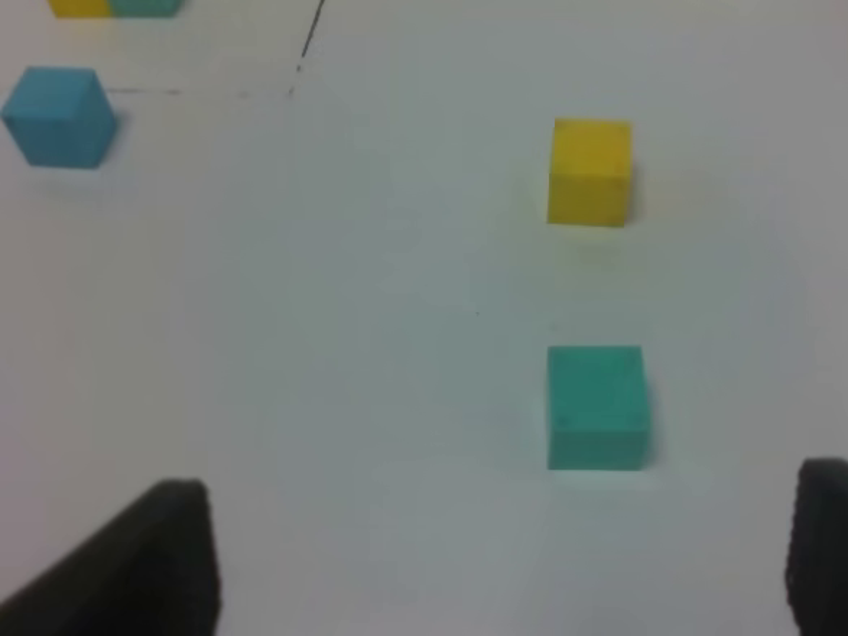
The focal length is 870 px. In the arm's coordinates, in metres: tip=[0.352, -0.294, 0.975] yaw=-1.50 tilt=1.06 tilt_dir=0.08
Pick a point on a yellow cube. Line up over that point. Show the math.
Yellow cube: at (588, 169)
Going straight down, the gripper lands: below the picture
Error right in the picture ≈ 0.057 m
Error up in the picture ≈ 0.272 m
Picture right, in the arm's axes = (cos(yaw), sin(yaw)) = (cos(-1.50), sin(-1.50)) = (0.071, -0.997)
Picture up, in the arm's axes = (-sin(yaw), cos(yaw)) = (0.997, 0.071)
Move = error right × picture right + error up × picture up = 0.057 × (0.071, -0.997) + 0.272 × (0.997, 0.071) = (0.275, -0.038) m
Target = tip + move = (0.352, -0.294) + (0.275, -0.038) = (0.627, -0.332) m
Distance to move = √(0.275² + (-0.038)²) = 0.278 m
Lined up to begin with (within 0.02 m)? 0.278 ≥ 0.02, so no
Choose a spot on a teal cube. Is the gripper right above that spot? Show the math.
Teal cube: at (595, 406)
Going straight down, the gripper lands: below the picture
Error right in the picture ≈ 0.048 m
Error up in the picture ≈ 0.137 m
Picture right, in the arm's axes = (cos(yaw), sin(yaw)) = (cos(-1.50), sin(-1.50)) = (0.071, -0.997)
Picture up, in the arm's axes = (-sin(yaw), cos(yaw)) = (0.997, 0.071)
Move = error right × picture right + error up × picture up = 0.048 × (0.071, -0.997) + 0.137 × (0.997, 0.071) = (0.140, -0.038) m
Target = tip + move = (0.352, -0.294) + (0.140, -0.038) = (0.492, -0.332) m
Distance to move = √(0.140² + (-0.038)²) = 0.145 m
Lined up (within 0.02 m)? 0.145 ≥ 0.02, so no
